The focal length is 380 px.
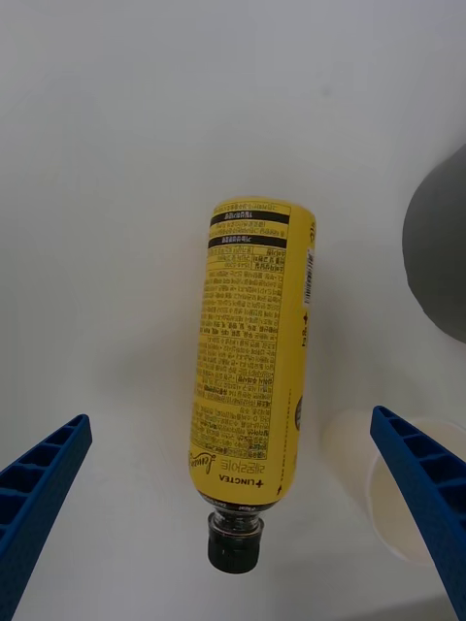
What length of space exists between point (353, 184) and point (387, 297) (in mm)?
87

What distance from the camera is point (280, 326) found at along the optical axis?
19.9 cm

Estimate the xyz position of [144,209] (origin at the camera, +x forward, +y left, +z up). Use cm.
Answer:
(25.4, 5.9, 6.9)

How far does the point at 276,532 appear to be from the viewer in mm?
258

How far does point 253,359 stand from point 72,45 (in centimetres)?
24.2

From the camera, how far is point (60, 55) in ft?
0.823

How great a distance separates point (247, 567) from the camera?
0.208 metres

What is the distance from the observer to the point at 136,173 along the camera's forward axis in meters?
0.255

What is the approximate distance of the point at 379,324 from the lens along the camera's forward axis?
0.278 metres

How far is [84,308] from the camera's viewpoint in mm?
245

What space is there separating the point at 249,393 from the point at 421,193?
19.7cm

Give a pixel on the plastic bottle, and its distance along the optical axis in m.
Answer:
(255, 388), 0.195 m

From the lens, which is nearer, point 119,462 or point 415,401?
point 119,462

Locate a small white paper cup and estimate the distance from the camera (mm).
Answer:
(390, 509), 190 mm

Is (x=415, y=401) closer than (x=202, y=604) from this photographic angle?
No

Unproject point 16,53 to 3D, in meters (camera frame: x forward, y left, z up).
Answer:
(0.246, 0.140, 0.168)

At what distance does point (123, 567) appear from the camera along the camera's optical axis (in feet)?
0.790

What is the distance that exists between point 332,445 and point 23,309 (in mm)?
216
